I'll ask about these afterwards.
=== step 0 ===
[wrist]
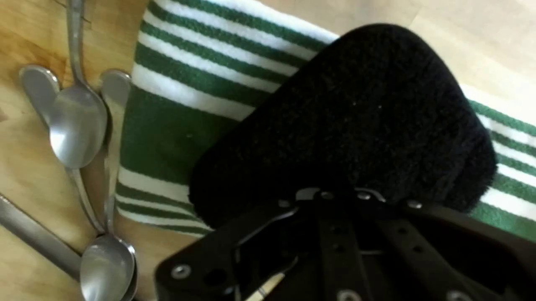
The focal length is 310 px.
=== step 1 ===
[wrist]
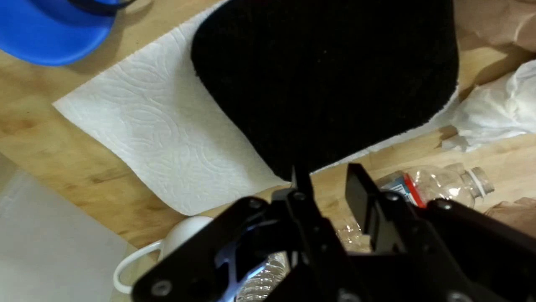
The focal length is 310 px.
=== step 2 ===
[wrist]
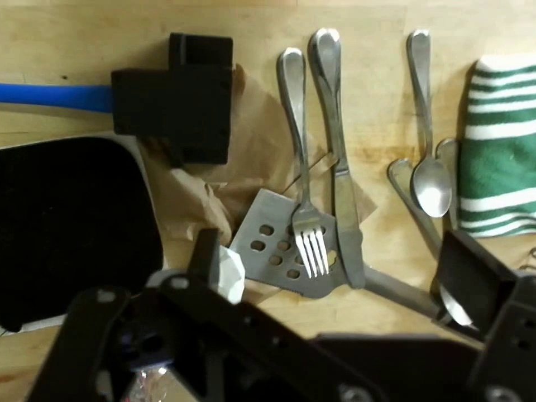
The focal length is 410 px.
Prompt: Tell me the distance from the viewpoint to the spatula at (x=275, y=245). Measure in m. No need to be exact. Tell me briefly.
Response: Maybe 0.38m.

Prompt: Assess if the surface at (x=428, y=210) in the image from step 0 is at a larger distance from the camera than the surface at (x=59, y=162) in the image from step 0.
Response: no

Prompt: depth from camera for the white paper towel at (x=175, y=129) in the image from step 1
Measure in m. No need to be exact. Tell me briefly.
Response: 0.24m, roughly.

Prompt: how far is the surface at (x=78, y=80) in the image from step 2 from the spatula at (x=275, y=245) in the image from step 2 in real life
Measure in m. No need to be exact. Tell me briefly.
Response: Somewhere around 0.22m.

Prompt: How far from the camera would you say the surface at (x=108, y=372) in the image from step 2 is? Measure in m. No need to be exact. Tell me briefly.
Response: Somewhere near 0.08m.

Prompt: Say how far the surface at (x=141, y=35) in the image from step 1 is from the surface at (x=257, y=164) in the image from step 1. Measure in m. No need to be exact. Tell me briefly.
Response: Around 0.14m, point to point.

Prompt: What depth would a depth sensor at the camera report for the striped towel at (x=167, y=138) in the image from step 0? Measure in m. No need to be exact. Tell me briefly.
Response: Depth: 0.20m.

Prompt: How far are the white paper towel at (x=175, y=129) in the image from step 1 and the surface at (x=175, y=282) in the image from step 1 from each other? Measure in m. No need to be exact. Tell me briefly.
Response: Estimated: 0.18m.

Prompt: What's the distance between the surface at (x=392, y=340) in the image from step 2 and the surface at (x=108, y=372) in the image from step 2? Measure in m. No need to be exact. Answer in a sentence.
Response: The distance is about 0.06m.

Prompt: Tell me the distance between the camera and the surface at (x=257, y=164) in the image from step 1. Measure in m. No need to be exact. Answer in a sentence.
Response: I'd say 0.27m.

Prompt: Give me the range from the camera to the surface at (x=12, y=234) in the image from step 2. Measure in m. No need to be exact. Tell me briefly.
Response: Roughly 0.33m.

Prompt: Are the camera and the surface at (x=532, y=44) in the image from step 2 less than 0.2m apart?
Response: no

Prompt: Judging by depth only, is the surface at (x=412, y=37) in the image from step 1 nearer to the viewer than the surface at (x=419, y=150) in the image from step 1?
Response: yes

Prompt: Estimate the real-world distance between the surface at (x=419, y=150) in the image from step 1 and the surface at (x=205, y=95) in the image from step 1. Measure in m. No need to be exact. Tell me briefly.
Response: Roughly 0.19m in a straight line.

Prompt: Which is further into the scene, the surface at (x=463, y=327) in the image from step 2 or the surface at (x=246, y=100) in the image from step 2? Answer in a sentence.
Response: The more distant is the surface at (x=463, y=327) in the image from step 2.

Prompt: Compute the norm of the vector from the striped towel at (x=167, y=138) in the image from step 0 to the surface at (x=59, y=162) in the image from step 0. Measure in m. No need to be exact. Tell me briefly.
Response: 0.09m or so.

